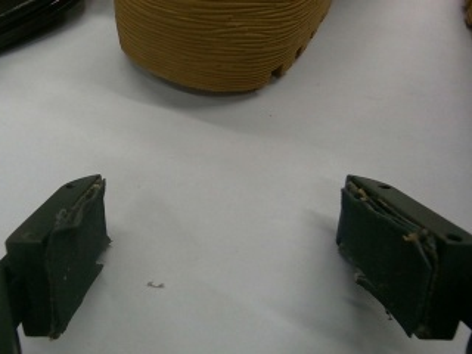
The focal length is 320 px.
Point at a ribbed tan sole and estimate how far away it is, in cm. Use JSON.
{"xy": [213, 44], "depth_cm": 11.8}
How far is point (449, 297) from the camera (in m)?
0.060
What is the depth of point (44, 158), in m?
0.124
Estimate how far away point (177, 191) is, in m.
0.115
